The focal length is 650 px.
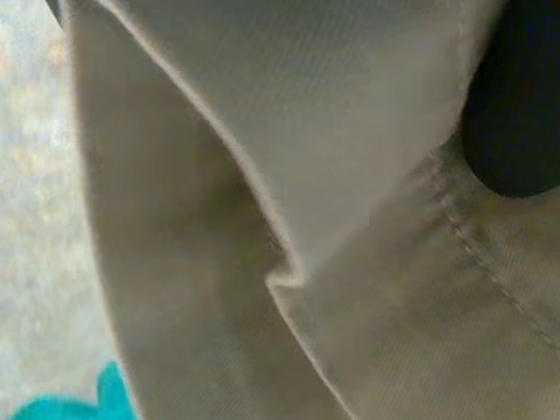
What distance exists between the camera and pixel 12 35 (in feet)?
2.06

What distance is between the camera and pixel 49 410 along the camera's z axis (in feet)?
1.35

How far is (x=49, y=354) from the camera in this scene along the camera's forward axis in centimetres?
68.2

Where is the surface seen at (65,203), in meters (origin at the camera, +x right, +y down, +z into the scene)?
(-0.203, -0.007, 0.662)

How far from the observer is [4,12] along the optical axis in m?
0.62

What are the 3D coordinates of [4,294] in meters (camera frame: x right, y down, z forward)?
(-0.261, 0.081, 0.666)

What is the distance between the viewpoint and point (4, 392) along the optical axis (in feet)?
2.23

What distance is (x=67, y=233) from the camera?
0.67 m

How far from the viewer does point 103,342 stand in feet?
2.26

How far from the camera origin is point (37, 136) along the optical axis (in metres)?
0.65

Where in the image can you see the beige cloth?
[386, 301]
